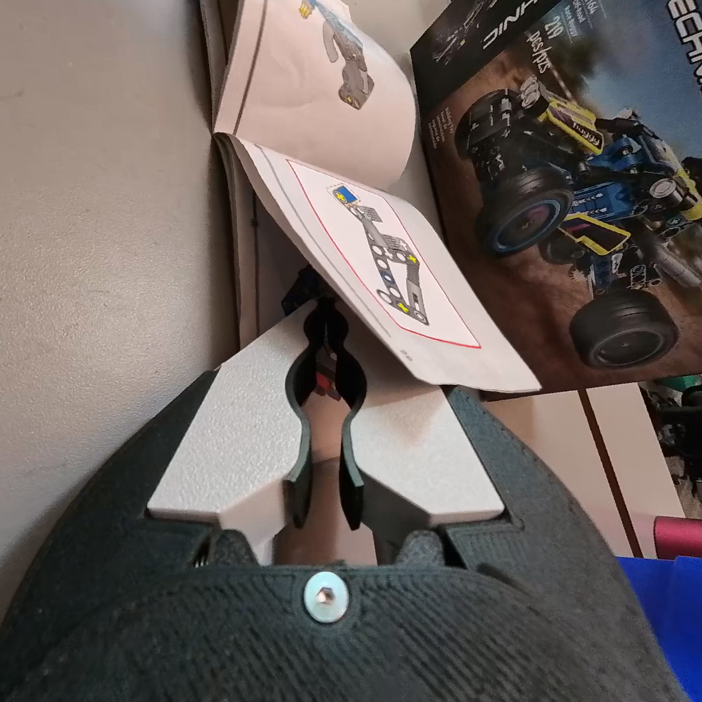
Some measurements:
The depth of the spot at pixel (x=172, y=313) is 12 centimeters.
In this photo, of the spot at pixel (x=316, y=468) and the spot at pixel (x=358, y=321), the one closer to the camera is the spot at pixel (x=358, y=321).
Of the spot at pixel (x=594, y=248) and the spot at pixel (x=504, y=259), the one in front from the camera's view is the spot at pixel (x=594, y=248).
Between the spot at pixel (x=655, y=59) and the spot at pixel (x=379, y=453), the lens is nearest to the spot at pixel (x=379, y=453).
